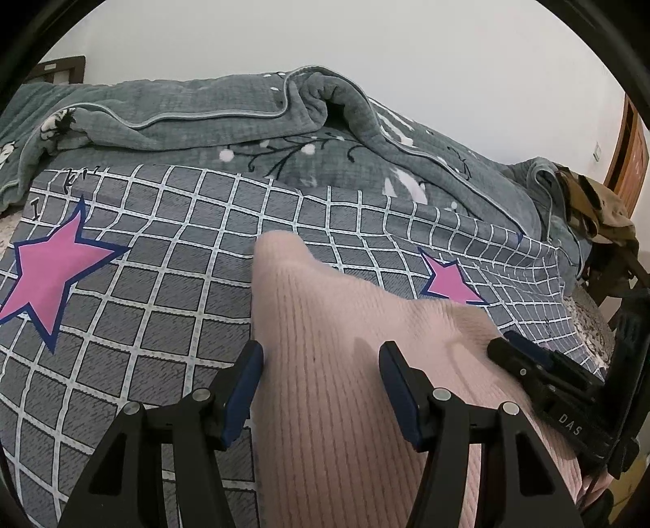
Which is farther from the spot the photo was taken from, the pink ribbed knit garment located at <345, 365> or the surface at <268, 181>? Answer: The surface at <268, 181>.
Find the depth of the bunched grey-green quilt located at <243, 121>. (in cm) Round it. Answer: 27 cm.
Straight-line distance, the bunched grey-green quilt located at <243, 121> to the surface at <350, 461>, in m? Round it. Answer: 0.36 m.
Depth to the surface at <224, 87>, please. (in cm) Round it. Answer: 28 cm.
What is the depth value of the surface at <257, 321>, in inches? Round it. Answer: 5 in.
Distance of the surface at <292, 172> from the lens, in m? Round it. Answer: 0.30 m.
